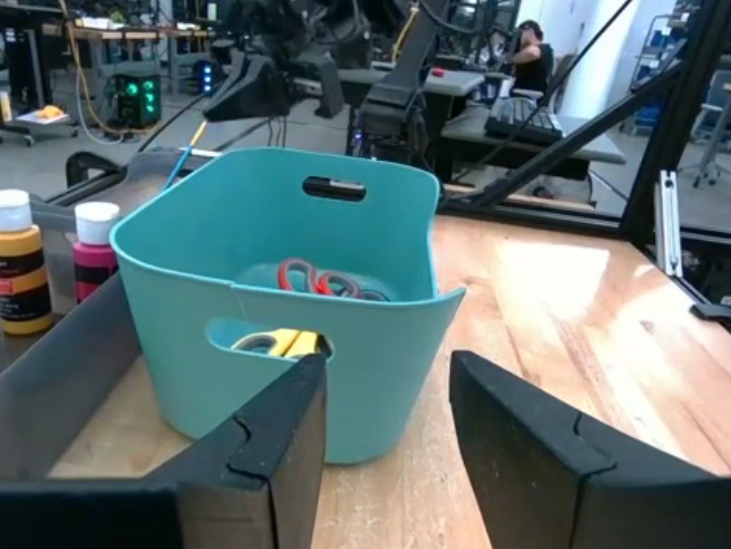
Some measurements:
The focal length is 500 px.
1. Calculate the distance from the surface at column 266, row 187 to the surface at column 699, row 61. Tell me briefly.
About 561 mm apart.
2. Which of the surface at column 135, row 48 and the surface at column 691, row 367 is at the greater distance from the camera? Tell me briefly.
The surface at column 135, row 48 is deeper.
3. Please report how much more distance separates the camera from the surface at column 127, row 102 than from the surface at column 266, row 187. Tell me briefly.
The surface at column 127, row 102 is farther by 4057 mm.
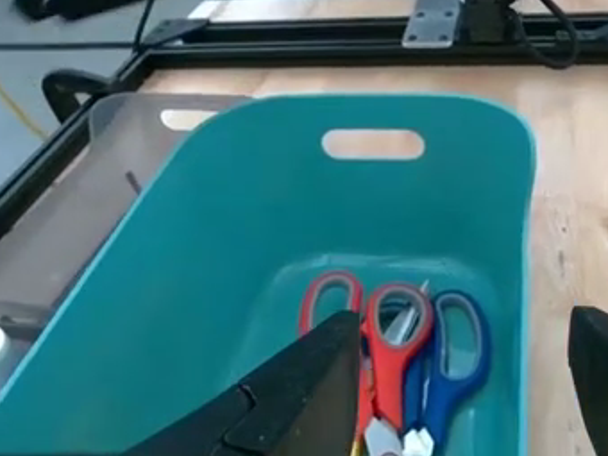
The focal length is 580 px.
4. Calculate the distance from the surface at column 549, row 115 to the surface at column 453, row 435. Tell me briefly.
About 302 mm apart.
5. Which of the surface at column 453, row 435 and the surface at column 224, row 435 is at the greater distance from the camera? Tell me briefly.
The surface at column 453, row 435 is deeper.
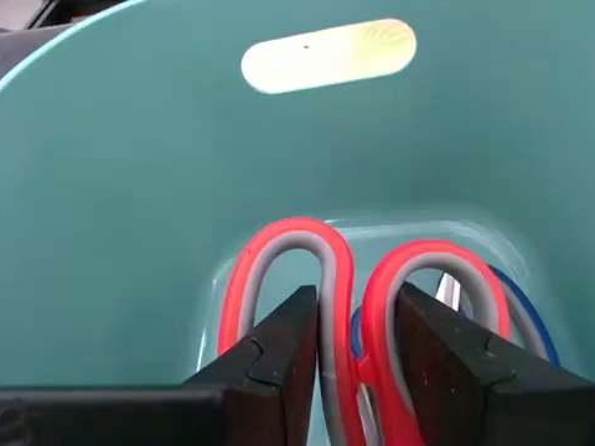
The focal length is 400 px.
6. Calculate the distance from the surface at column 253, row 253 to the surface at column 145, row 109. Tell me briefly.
About 78 mm apart.
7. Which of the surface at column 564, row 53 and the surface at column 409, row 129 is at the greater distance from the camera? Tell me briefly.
The surface at column 409, row 129 is deeper.
